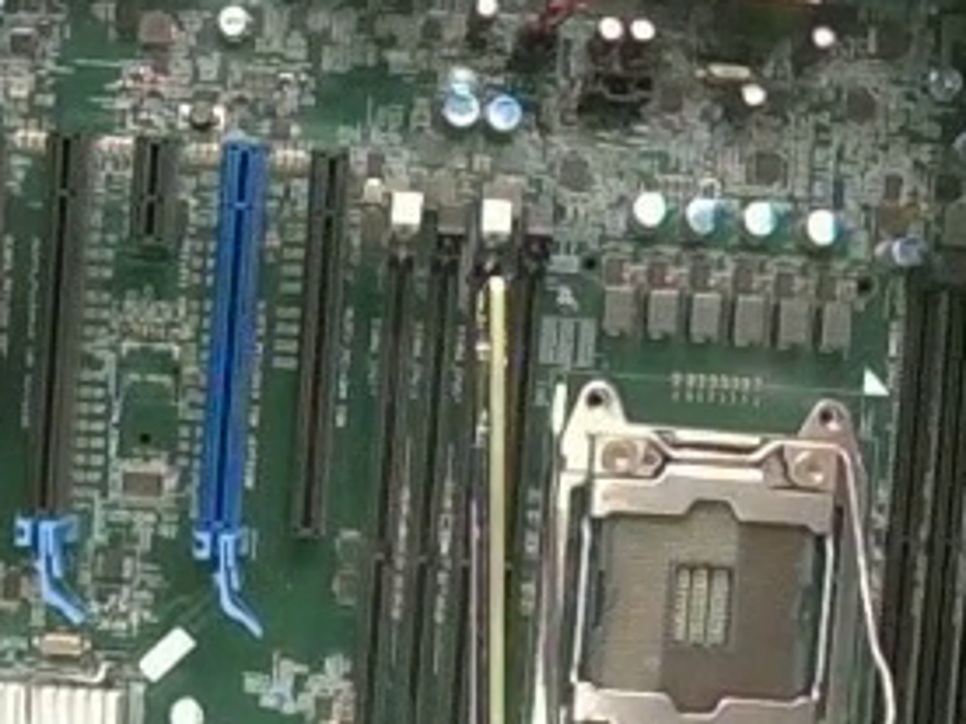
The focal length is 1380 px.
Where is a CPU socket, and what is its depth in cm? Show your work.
Position in the image: (694, 554)
Edges: (544, 594), (838, 611)
Size in the image = √((838 − 544)² + (611 − 594)²) = 294 px
Physical size ≈ 7.1 cm
Distance from the camera = focal length × physical size / size in the image = 1380 × 7.1 / 294 = 33.3 cm
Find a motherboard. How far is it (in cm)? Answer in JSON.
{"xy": [460, 375], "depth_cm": 32.8}
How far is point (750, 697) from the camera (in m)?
0.33
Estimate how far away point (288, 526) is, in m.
0.33
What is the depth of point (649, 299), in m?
0.33
